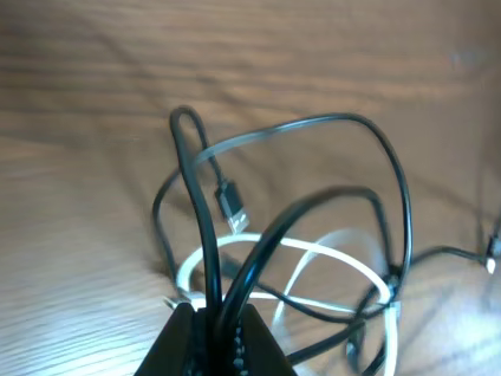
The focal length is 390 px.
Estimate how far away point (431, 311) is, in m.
0.352
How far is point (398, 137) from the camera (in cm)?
35.6
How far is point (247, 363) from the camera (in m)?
0.067
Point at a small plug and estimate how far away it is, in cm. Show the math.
Location: (227, 194)
Edge pixels: (222, 184), (241, 231)
Size in the image = √((241 − 222)² + (231 − 184)²) = 51 px
Actual size ≈ 3.7 cm
Depth = focal length × actual size / size in the image = 390 × 3.7 / 51 = 28.3 cm
